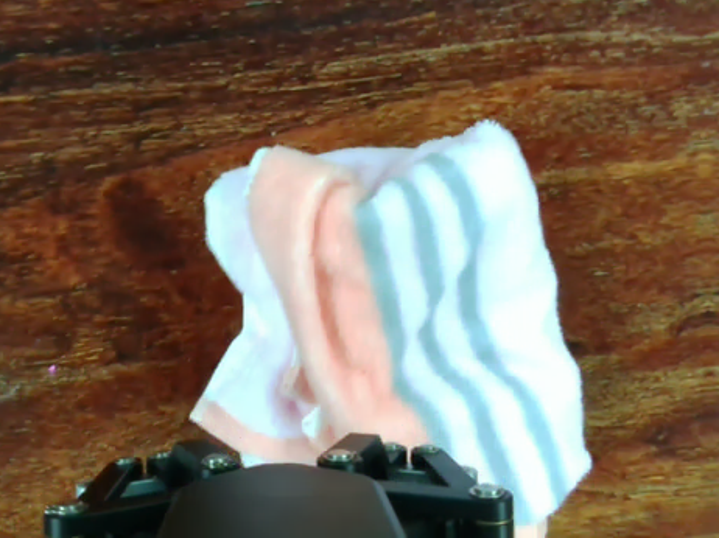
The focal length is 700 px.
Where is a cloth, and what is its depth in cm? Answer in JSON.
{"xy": [378, 248], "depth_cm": 29.2}
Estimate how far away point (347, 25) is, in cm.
34.7
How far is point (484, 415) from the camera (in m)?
0.314
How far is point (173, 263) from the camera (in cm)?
36.4
